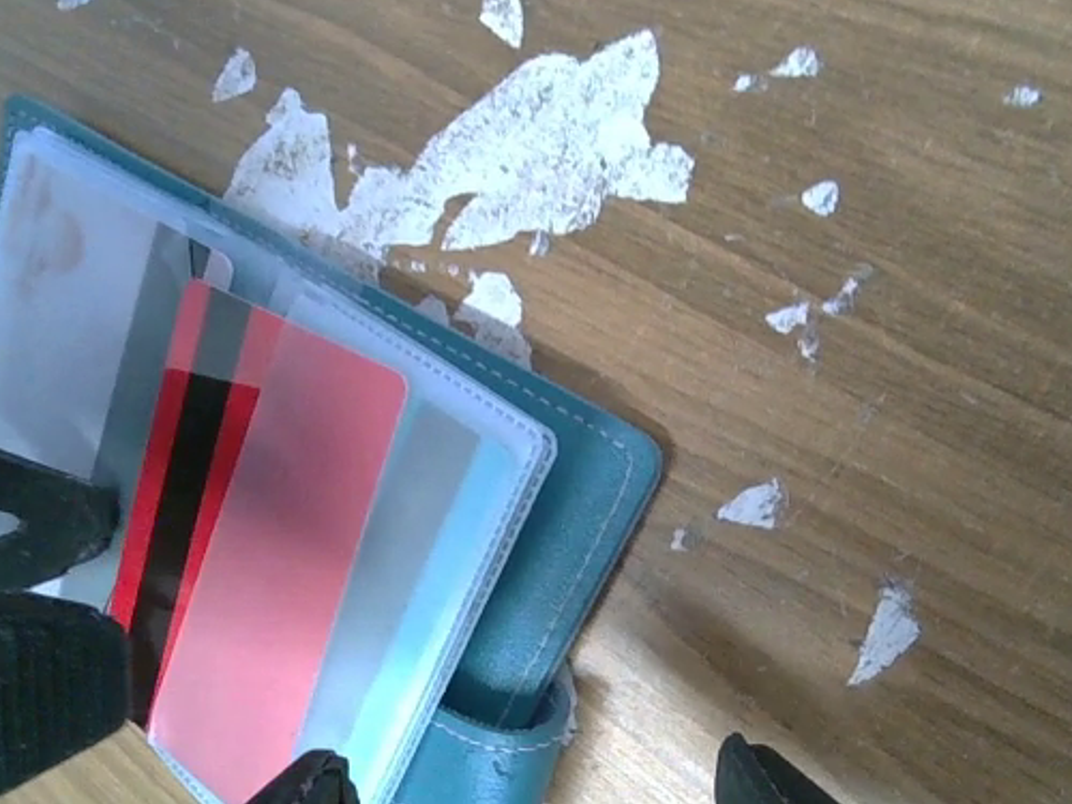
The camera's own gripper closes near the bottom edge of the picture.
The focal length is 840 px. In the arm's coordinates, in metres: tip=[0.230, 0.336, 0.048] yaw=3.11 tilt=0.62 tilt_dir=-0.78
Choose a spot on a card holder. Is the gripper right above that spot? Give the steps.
Card holder: pixel (468, 798)
Where the gripper would land: (649, 711)
Offset right in the picture ≈ -0.023 m
Offset up in the picture ≈ -0.013 m
Picture right, in the arm's axes = (cos(yaw), sin(yaw)) = (cos(3.11), sin(3.11)) = (-1.000, 0.032)
Picture up, in the arm's axes = (-sin(yaw), cos(yaw)) = (-0.032, -1.000)
Move = offset right × picture right + offset up × picture up = -0.023 × (-1.000, 0.032) + (-0.013) × (-0.032, -1.000) = (0.023, 0.012) m
Target = tip + move = (0.230, 0.336) + (0.023, 0.012) = (0.253, 0.348) m
Distance to move = √(0.023² + 0.012²) = 0.026 m
Lined up (within 0.02 m)? 0.026 ≥ 0.02, so no
